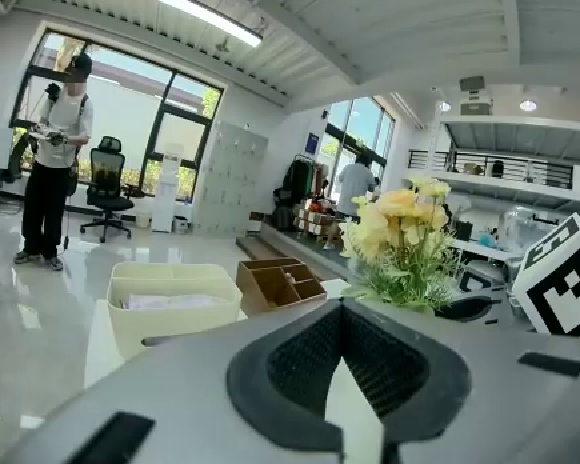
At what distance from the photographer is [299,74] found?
2.547m

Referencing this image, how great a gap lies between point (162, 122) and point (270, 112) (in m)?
1.886

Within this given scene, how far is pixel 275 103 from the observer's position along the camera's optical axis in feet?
11.083

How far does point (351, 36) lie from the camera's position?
1.464 metres

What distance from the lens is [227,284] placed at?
0.407 m

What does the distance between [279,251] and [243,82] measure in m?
2.886

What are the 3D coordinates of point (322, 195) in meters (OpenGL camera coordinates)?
(0.667, 0.777, -4.185)

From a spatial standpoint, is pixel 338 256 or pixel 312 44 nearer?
pixel 312 44

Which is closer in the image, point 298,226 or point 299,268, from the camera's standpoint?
point 299,268

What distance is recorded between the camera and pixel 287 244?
313.5 cm

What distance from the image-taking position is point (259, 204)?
383.4 centimetres

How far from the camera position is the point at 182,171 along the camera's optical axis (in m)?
3.343

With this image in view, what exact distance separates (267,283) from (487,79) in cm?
241.4

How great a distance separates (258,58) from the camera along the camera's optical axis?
2374 millimetres

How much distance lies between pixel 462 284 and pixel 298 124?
3.889m

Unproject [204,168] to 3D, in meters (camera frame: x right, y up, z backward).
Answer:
(-1.352, 0.940, -3.018)

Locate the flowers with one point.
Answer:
(403, 232)
